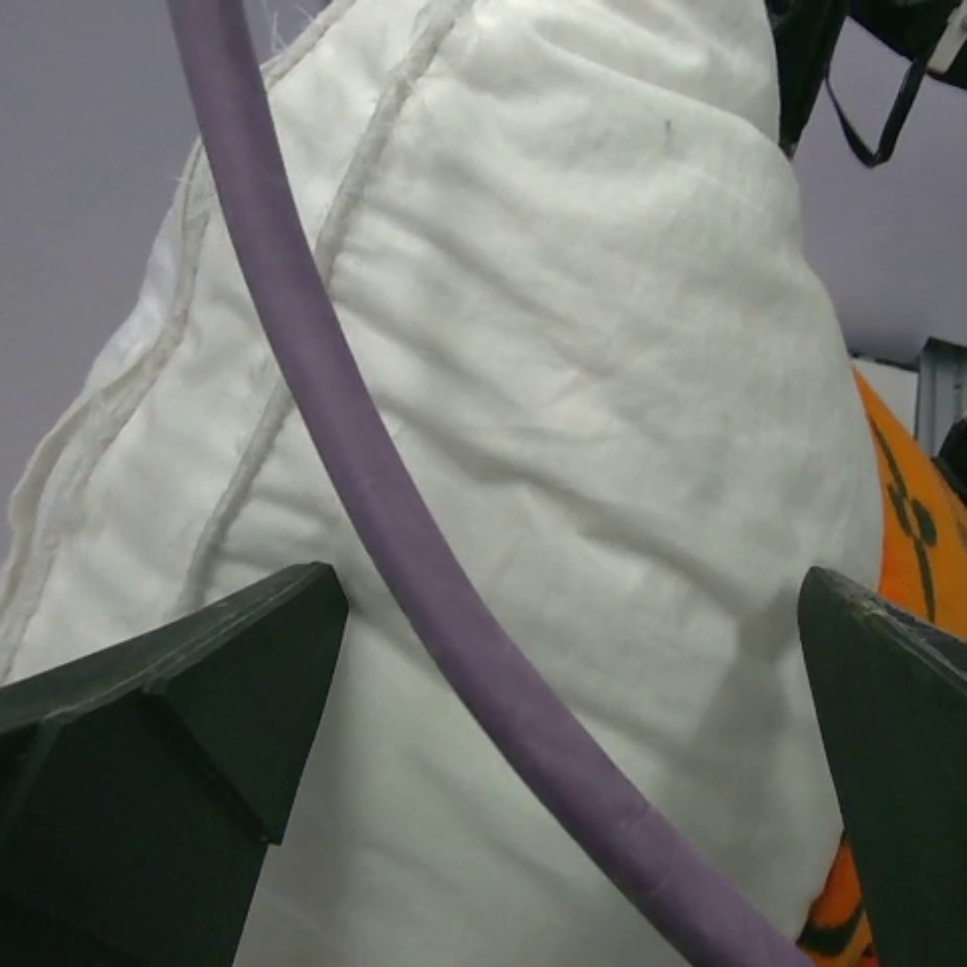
Question: Determine how far the end effector tips are from the pillow at (548,192).
Answer: About 7.4 cm from the pillow at (548,192).

